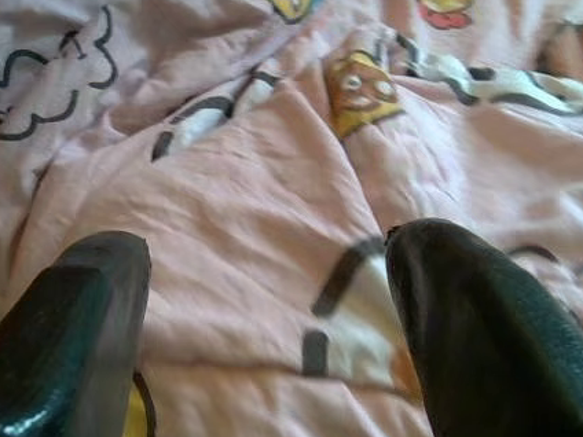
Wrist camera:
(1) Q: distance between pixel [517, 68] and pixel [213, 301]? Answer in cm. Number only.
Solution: 39.5
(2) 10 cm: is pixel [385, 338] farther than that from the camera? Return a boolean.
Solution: True
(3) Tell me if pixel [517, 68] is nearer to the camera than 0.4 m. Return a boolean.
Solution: False
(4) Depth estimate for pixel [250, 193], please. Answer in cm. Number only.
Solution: 29.3
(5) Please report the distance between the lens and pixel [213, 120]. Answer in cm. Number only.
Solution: 38.3
